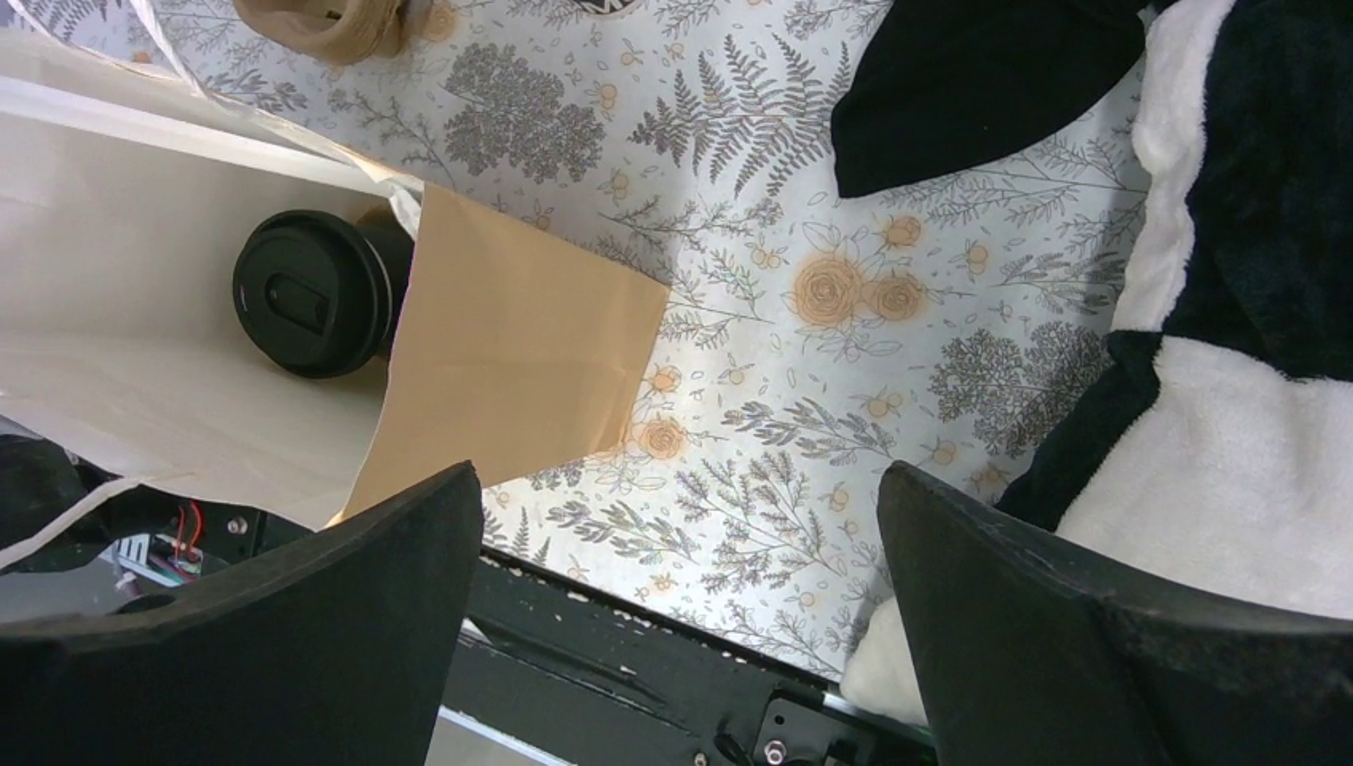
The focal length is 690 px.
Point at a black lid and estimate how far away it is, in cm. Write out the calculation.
Position in the image: (311, 291)
Endpoints: (252, 233), (372, 353)
Size in the image = √((372 − 252)² + (353 − 233)²) = 170 px
Real size ≈ 8.3 cm
Distance from the camera = focal length × real size / size in the image = 690 × 8.3 / 170 = 33.7 cm
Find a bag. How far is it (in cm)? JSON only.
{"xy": [152, 168], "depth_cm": 31.5}
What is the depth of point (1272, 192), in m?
0.243
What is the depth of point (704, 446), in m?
0.452
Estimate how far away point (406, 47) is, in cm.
49.1
